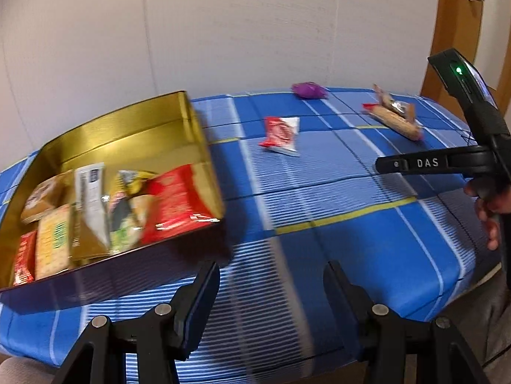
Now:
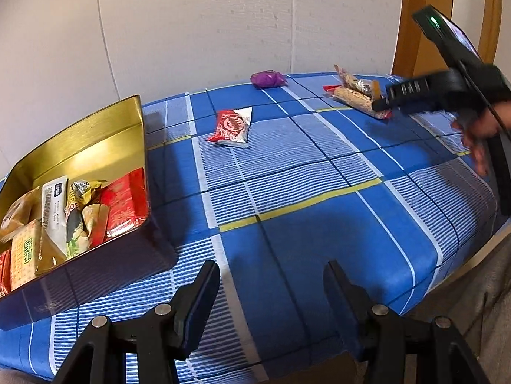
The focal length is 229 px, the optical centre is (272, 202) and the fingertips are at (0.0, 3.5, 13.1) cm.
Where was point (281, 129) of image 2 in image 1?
[326, 142]
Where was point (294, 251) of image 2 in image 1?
[346, 257]
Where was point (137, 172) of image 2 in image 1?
[185, 168]
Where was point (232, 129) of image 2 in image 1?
[282, 137]
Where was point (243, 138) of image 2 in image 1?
[292, 147]
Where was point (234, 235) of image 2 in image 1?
[290, 238]
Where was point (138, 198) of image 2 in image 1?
[193, 194]
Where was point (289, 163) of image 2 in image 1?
[337, 176]
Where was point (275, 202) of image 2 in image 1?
[327, 211]
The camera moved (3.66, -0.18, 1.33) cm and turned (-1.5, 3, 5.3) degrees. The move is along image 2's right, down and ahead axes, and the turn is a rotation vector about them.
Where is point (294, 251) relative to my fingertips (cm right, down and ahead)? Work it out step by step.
Same point in image 1: (346, 257)
Lens distortion: too large to triangulate
Depth by eye: about 16.3 cm
Right of the camera = (x - centre x) * depth / focal length = (294 - 272) * 16.3 / 229 = 1.6 cm
Down from the camera = (y - centre y) * depth / focal length = (251 - 202) * 16.3 / 229 = 3.5 cm
From the fingertips = (right, down, depth) - fingertips = (1.6, 3.5, 16.3) - (0.0, 3.5, 13.1) = (1.6, 0.0, 3.2) cm
Between the fingers? no
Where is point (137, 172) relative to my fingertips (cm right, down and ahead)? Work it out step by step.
Same point in image 1: (185, 168)
Lens distortion: too large to triangulate
Depth by eye: about 21.1 cm
Right of the camera: about -14.2 cm
Down from the camera: about -3.1 cm
From the fingertips = (right, down, depth) - fingertips = (-14.2, -3.1, 21.1) - (0.0, 3.5, 13.1) = (-14.2, -6.6, 8.0) cm
Between the fingers? no
